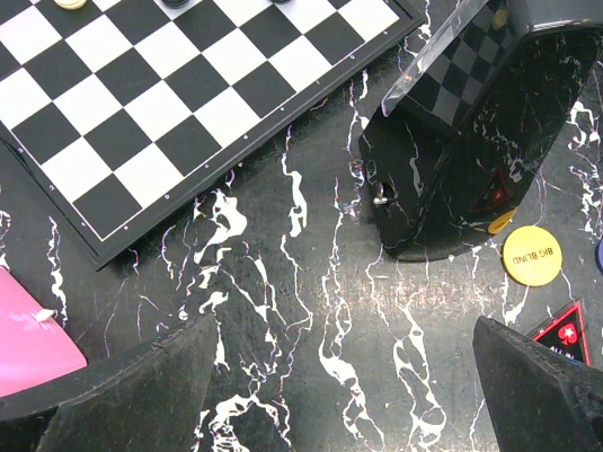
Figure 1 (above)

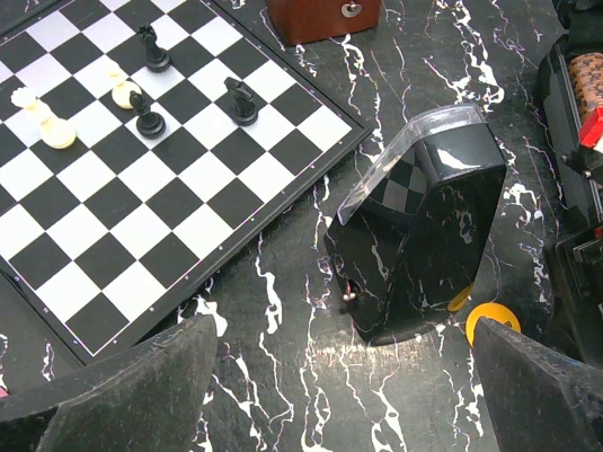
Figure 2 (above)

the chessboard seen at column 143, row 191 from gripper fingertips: 29.1 centimetres.
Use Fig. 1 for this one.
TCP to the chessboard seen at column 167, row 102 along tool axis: 22.3 centimetres.
